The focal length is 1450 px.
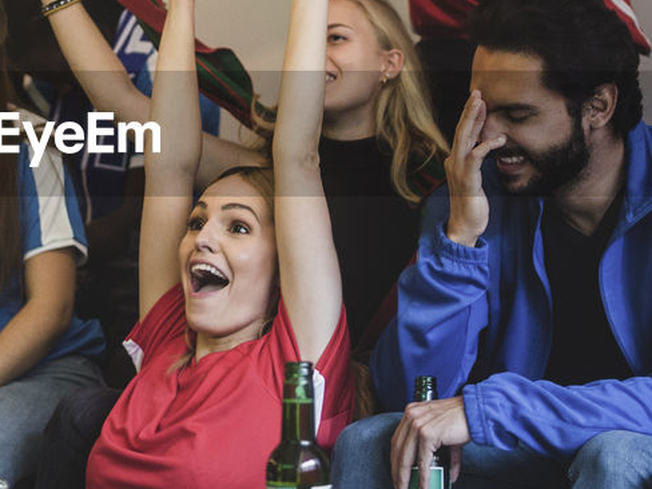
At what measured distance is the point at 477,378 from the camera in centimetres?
222

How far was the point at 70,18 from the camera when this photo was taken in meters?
2.69

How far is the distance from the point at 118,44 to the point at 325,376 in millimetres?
1487

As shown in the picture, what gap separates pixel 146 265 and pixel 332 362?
41 cm

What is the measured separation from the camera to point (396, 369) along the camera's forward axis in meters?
2.15

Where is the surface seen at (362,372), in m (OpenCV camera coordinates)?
(0.05, 0.19, 2.26)

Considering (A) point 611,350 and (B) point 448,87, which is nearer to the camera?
(A) point 611,350

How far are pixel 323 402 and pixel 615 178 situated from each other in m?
0.55

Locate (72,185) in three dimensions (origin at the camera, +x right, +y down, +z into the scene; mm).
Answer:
(-498, -116, 2834)

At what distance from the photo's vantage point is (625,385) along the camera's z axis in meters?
1.92

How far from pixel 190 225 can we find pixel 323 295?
0.27 meters

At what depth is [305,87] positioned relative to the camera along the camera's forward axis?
210cm

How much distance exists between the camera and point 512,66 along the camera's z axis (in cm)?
216

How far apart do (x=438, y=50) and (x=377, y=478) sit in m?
1.14

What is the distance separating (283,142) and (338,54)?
53cm

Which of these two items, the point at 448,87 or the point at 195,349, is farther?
the point at 448,87

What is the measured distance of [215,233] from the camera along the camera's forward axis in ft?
6.93

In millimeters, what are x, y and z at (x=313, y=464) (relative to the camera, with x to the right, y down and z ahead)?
(-14, 217, 1465)

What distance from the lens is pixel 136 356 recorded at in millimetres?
2267

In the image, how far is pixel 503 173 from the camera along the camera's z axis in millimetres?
2173
